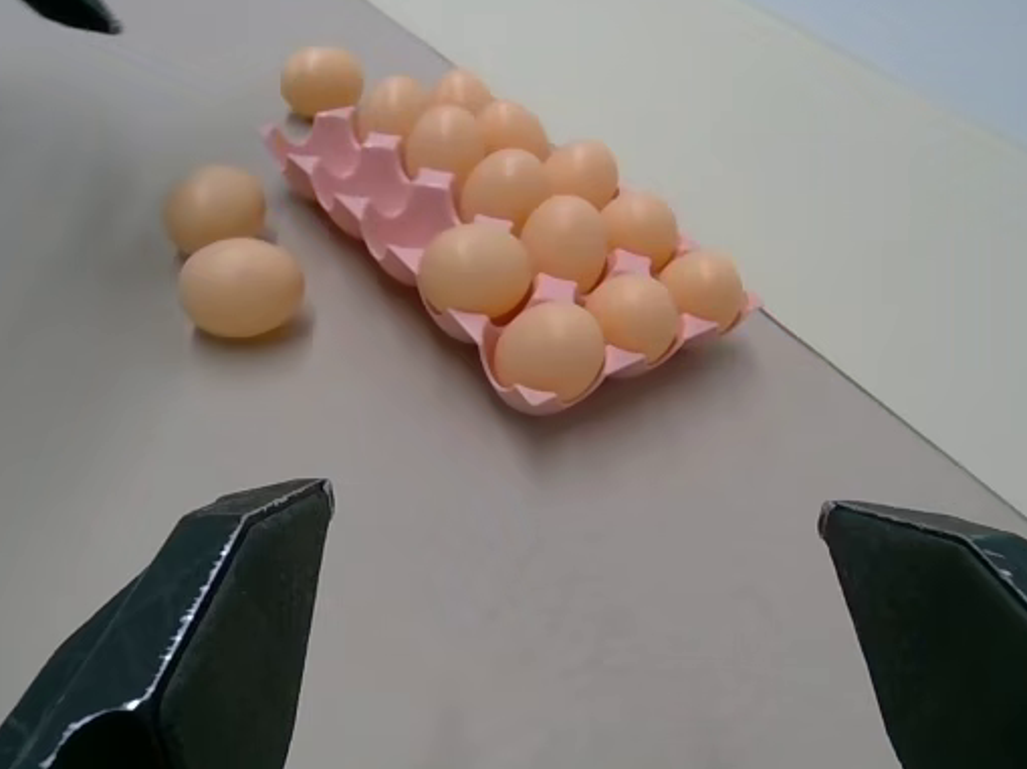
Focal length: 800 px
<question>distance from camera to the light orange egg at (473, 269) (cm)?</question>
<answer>30.5</answer>
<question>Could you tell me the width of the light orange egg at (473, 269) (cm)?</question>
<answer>4.4</answer>
